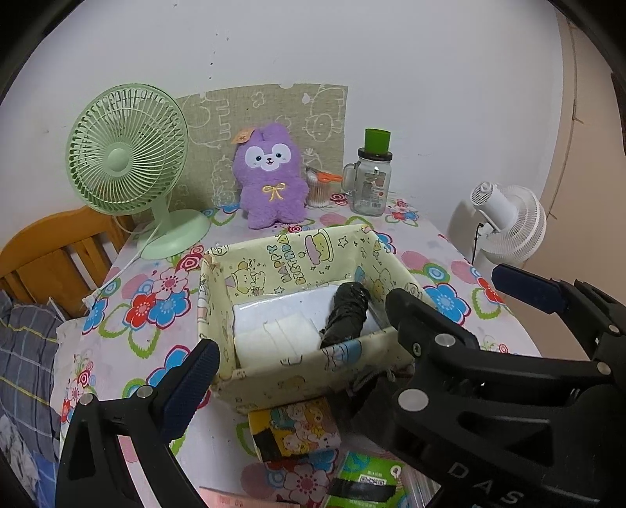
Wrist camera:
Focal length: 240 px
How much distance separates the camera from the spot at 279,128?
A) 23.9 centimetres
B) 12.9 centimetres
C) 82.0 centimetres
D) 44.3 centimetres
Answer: D
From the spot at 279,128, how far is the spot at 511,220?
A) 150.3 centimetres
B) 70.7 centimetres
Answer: B
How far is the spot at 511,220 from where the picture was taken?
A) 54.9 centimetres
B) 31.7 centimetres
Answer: A
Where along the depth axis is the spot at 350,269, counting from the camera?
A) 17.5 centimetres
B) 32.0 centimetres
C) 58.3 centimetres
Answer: B
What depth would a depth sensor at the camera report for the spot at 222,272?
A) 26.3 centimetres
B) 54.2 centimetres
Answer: A
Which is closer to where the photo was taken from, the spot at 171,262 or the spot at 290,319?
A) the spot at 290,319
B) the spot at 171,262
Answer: A
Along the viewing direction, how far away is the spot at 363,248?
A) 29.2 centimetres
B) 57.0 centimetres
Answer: A
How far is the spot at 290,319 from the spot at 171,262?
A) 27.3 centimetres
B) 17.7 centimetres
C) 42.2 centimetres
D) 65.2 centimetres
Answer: A
